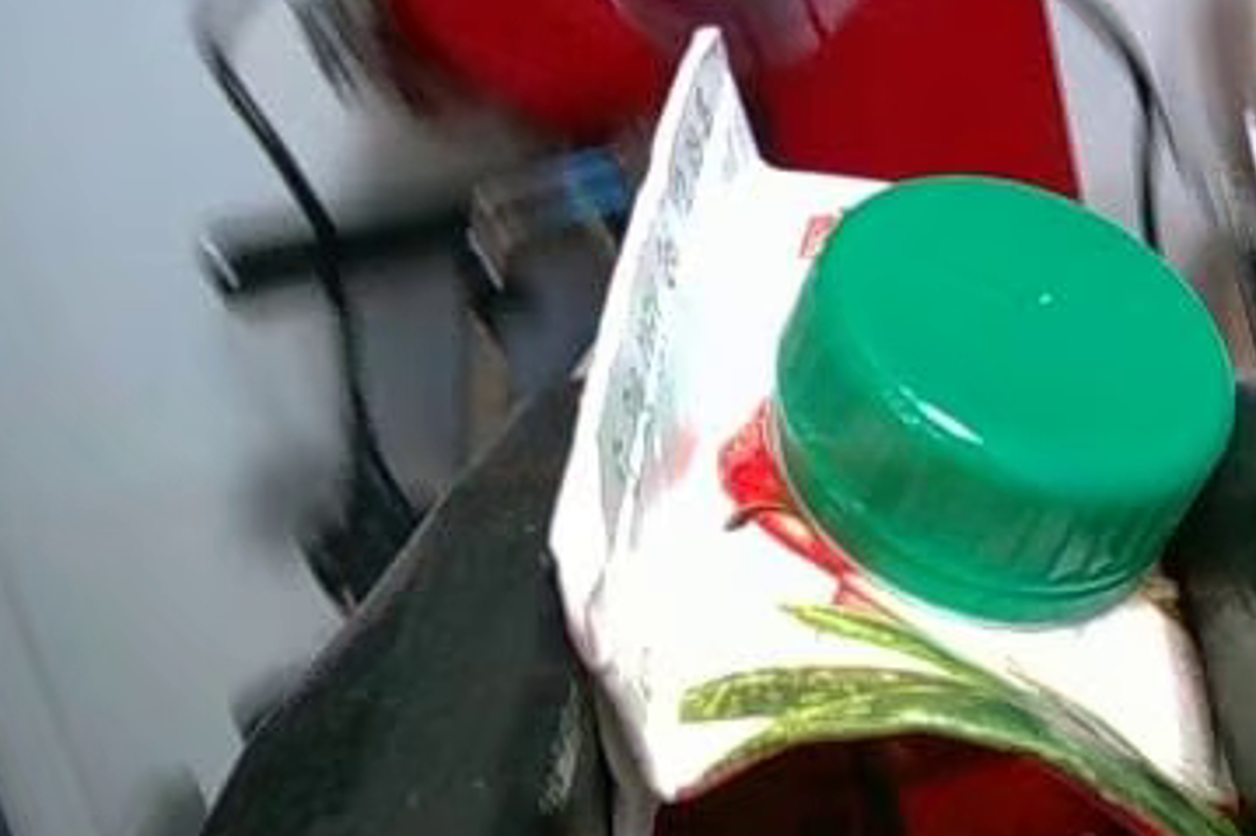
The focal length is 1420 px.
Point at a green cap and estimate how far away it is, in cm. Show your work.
Position in the image: (1002, 407)
Edge pixels: (806, 285), (1182, 513)
Size in pixels = sqrt((1182 - 806)**2 + (513 - 285)**2) = 440 px
True size ~ 2.5 cm
Distance = focal length * true size / size in pixels = 1420 * 2.5 / 440 = 8.1 cm
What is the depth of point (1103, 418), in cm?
7.7
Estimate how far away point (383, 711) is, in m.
0.061
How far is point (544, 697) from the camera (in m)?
0.063
